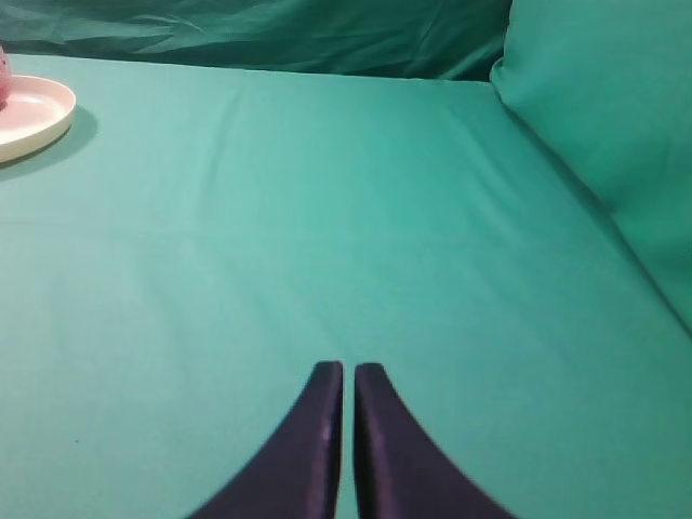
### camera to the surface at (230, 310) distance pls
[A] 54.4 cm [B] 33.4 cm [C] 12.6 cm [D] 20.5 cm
B

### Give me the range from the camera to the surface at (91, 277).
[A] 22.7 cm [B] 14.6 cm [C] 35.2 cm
C

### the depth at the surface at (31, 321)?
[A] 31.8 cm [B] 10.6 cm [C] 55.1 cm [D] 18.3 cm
A

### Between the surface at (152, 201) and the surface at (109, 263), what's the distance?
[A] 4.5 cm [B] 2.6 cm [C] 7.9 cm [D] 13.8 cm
C

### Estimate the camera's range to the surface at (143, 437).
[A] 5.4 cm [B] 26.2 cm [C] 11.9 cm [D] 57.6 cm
B

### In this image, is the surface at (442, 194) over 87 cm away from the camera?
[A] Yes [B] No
B

